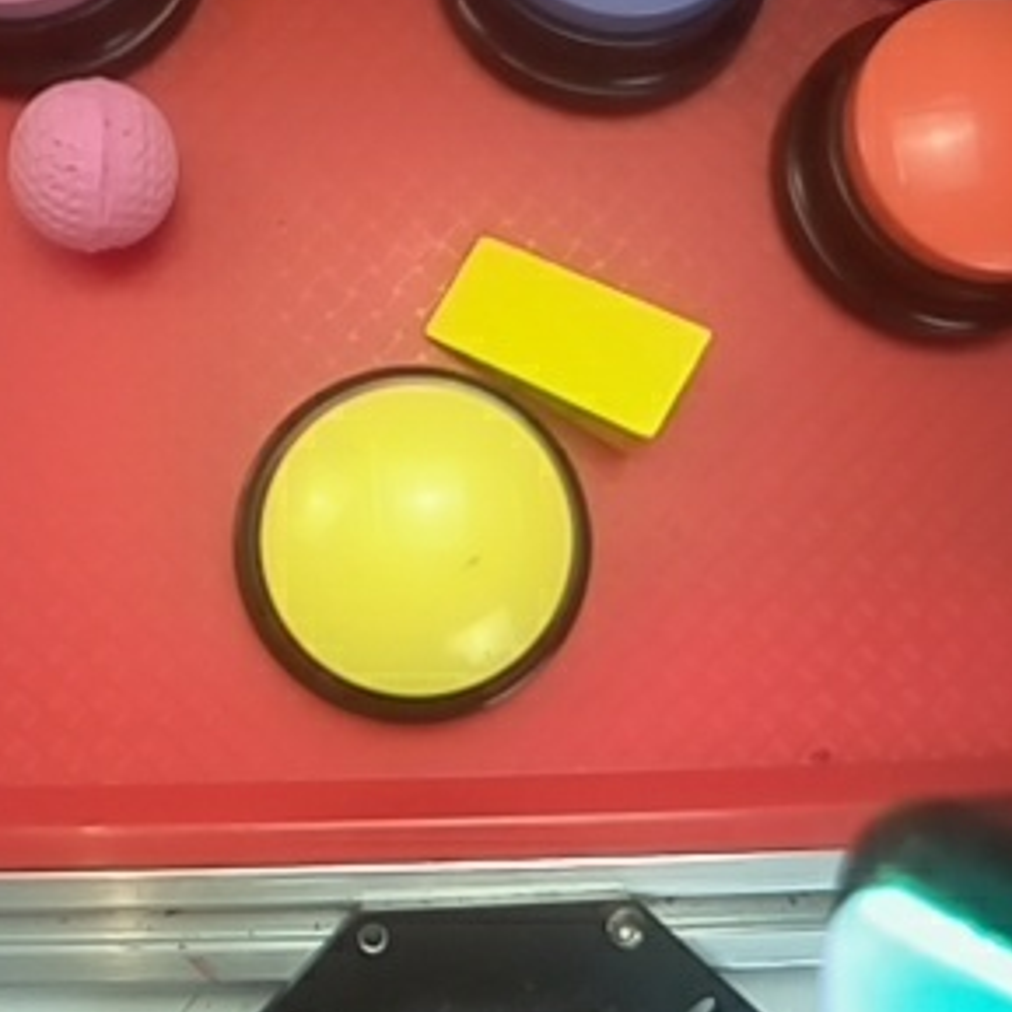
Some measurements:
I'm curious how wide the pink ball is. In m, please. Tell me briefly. Maybe 0.040 meters.
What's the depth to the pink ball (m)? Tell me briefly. Roughly 0.270 meters.
